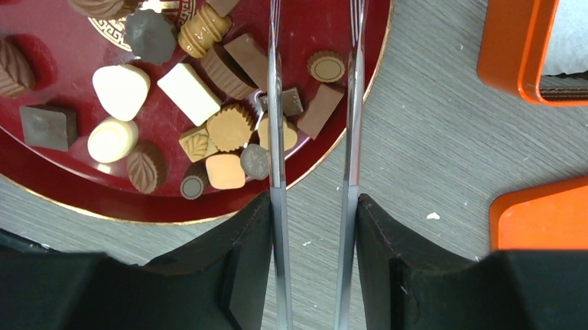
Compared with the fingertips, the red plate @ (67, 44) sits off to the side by 157 mm left.
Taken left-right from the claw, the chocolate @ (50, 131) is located 171 mm left.
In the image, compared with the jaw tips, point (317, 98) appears higher.
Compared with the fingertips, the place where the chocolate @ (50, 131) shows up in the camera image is higher.
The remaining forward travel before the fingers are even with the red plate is 108 mm.
